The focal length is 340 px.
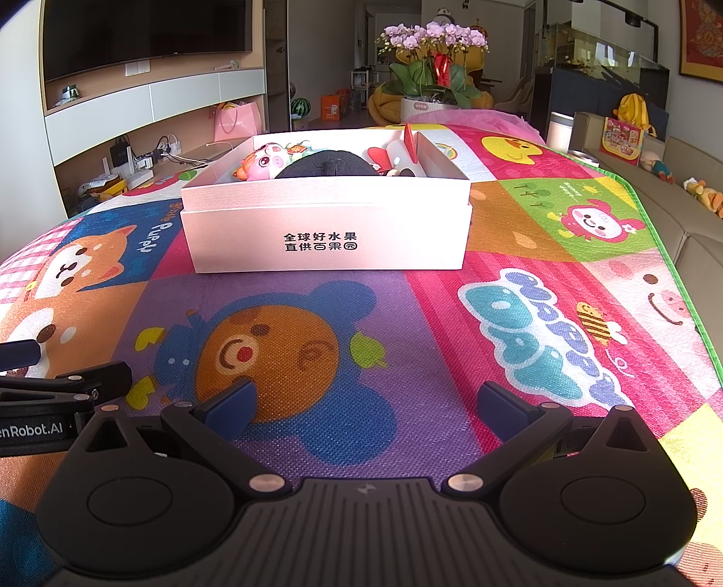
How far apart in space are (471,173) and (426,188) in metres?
0.28

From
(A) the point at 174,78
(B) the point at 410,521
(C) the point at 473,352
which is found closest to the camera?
(B) the point at 410,521

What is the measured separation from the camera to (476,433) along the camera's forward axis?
135 millimetres

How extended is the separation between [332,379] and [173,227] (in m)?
0.26

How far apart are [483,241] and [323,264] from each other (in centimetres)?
15.2

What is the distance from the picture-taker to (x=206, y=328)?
0.19 metres

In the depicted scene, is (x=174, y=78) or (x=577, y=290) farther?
(x=174, y=78)

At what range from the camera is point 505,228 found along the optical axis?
322 mm

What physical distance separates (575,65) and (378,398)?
2.47 m

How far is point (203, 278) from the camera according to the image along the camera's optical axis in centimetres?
22.5

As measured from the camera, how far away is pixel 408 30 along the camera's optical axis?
931 millimetres

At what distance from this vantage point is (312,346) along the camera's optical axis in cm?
17.7

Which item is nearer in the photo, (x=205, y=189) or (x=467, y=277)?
(x=205, y=189)

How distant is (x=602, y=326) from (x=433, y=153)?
206 millimetres

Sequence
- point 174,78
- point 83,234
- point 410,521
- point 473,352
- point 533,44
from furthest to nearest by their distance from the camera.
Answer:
1. point 533,44
2. point 174,78
3. point 83,234
4. point 473,352
5. point 410,521

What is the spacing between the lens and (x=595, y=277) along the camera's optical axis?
27.0 cm

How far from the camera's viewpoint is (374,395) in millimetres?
153

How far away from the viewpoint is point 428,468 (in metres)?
0.12

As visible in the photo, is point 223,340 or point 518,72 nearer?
point 223,340

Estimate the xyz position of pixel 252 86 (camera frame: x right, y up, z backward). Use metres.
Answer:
(-0.747, 1.439, -1.797)

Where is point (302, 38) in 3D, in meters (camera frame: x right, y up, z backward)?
(-0.676, 2.831, -2.712)

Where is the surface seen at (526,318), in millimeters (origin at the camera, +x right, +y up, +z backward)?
(102, -9, -198)

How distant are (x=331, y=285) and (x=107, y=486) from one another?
18.5 centimetres
